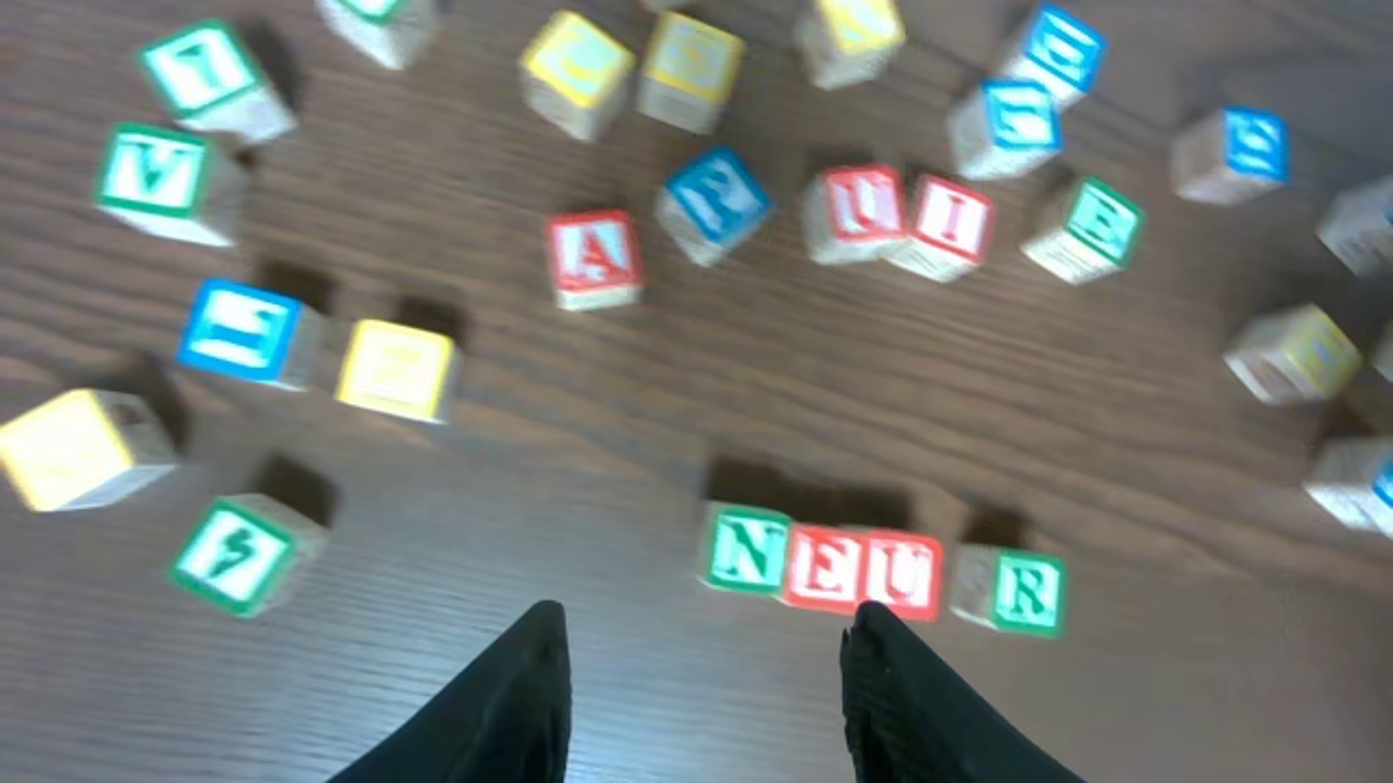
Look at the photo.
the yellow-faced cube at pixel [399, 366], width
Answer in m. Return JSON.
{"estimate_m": 0.04}
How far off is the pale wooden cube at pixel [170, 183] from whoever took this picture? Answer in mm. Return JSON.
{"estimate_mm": 238}
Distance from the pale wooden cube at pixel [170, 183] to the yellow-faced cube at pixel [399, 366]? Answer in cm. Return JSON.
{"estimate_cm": 10}
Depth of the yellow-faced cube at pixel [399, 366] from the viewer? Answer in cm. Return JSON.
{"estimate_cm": 24}
